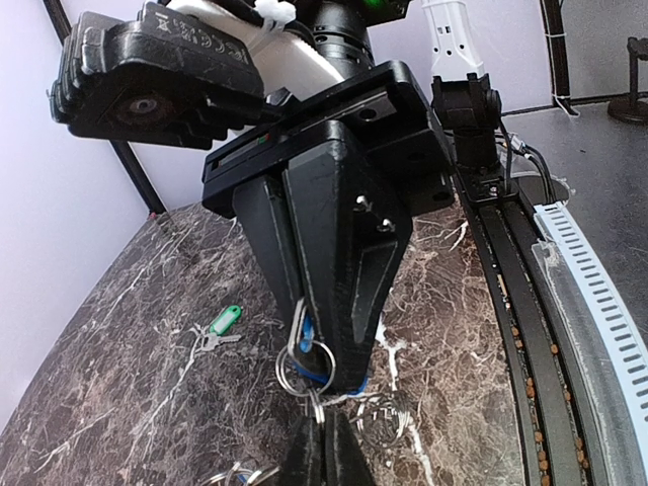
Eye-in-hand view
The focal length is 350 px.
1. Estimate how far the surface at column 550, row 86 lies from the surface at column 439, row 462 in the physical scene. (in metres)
0.714 m
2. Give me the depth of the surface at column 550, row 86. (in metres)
0.552 m
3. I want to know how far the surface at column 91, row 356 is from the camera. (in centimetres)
43.8 cm
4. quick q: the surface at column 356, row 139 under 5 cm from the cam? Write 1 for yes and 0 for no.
0
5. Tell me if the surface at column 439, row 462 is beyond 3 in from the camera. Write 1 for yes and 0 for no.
1
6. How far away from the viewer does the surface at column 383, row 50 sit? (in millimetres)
583 mm
